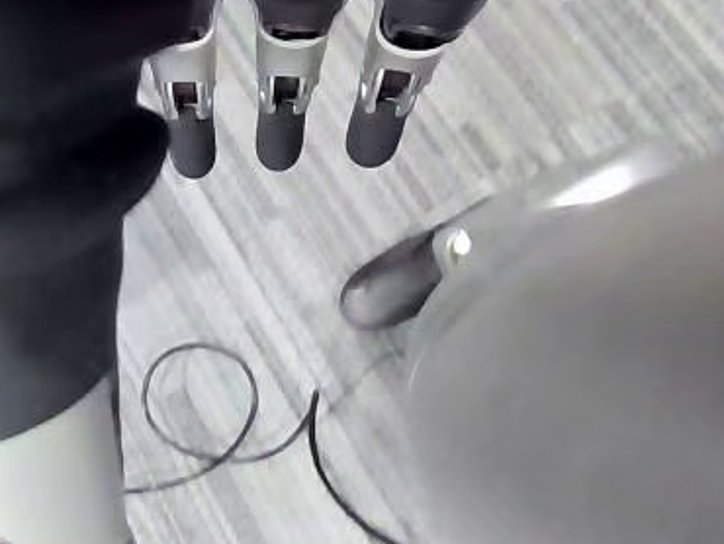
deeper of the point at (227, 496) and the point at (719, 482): The point at (227, 496)
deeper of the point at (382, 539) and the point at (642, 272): The point at (382, 539)
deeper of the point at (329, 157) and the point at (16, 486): The point at (329, 157)
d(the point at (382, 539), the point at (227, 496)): 17 cm
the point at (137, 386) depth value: 70 cm
